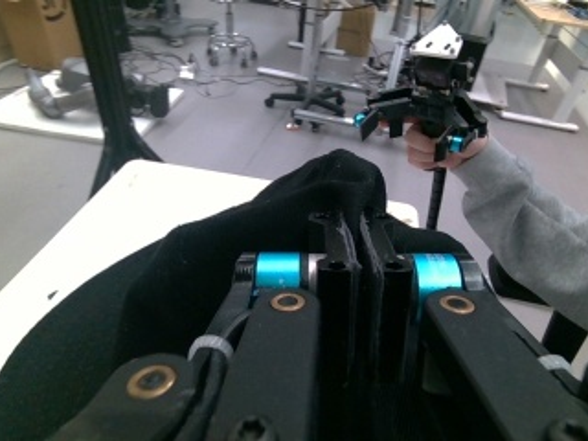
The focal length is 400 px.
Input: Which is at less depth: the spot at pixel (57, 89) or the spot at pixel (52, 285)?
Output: The spot at pixel (52, 285).
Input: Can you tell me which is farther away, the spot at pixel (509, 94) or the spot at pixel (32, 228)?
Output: The spot at pixel (509, 94).
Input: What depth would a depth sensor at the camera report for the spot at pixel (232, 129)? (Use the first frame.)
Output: Approximately 2.26 m.
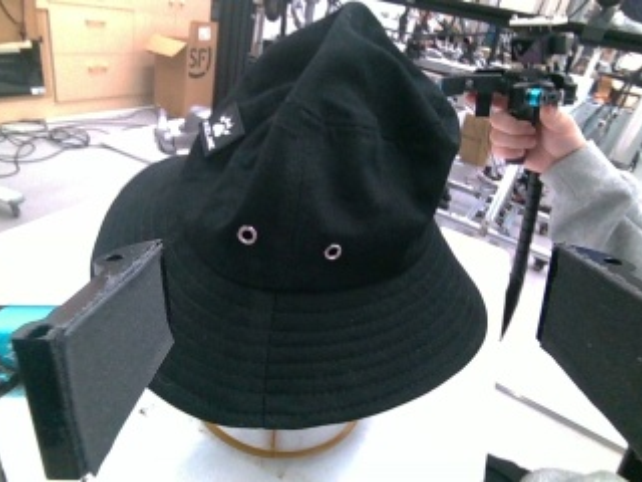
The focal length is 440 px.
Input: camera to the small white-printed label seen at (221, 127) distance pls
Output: Approximately 0.26 m.
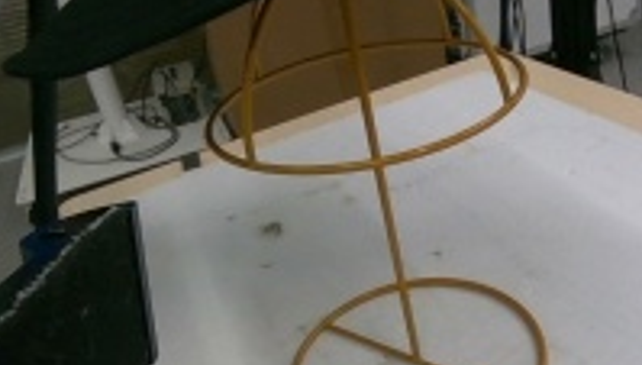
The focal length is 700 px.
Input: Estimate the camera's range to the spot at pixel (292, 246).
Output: Approximately 0.58 m.
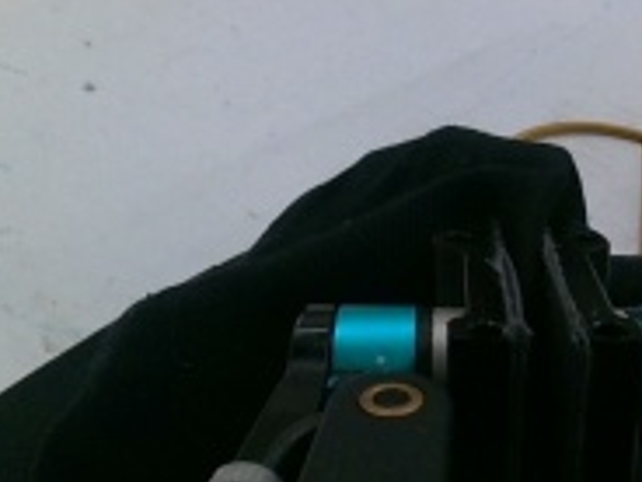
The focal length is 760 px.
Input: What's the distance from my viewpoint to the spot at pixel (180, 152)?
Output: Approximately 0.33 m.
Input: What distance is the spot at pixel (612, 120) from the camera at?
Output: Approximately 0.38 m.
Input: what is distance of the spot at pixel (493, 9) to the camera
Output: Approximately 0.45 m.
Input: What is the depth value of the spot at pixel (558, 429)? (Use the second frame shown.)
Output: Approximately 1.27 m.
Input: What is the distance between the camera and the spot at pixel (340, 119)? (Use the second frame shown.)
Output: Approximately 0.22 m.
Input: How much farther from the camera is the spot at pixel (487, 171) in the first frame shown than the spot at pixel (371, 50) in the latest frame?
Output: 0.12 m.
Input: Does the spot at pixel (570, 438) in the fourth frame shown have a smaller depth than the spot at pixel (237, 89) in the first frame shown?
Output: Yes.
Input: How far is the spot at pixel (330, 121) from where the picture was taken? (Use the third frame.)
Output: Approximately 0.81 m.
